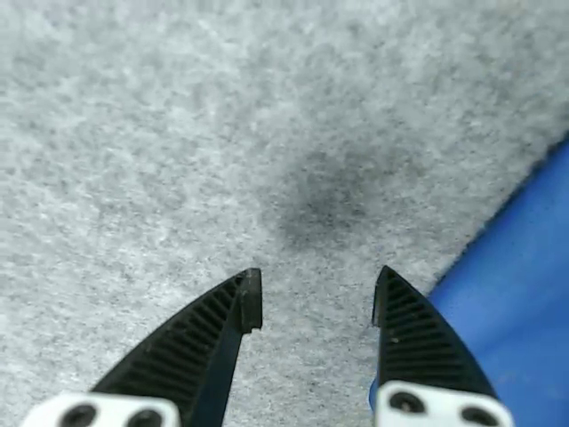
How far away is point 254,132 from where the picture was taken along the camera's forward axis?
0.361ft

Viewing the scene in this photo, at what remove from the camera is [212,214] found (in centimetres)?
12.8

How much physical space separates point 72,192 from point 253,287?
0.205 feet

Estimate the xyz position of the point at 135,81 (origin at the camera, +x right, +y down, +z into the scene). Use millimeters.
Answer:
(-35, -33, 102)

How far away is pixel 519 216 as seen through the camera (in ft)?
0.391

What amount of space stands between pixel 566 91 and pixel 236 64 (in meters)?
0.083

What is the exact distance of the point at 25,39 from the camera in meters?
0.097

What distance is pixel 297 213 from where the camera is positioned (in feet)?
0.415

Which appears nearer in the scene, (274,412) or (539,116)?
(539,116)

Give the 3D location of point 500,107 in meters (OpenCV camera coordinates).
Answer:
(0.058, -0.027, 0.104)

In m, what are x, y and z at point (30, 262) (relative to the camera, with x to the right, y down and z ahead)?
(-0.086, 0.018, 0.143)

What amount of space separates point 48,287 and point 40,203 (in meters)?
0.040

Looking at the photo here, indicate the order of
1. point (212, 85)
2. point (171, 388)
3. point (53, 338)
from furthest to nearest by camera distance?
point (53, 338) > point (212, 85) > point (171, 388)

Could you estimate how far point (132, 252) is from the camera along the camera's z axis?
0.139m

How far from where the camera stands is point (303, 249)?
0.446ft

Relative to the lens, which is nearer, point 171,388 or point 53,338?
point 171,388

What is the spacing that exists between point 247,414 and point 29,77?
0.585 feet

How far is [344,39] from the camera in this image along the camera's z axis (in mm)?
95

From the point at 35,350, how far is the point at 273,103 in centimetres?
15.4

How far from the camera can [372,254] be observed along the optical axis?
5.38 inches

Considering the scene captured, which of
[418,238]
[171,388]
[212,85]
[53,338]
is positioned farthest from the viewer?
[53,338]

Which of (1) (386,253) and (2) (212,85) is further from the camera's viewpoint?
(1) (386,253)

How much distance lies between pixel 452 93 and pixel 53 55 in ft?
0.325
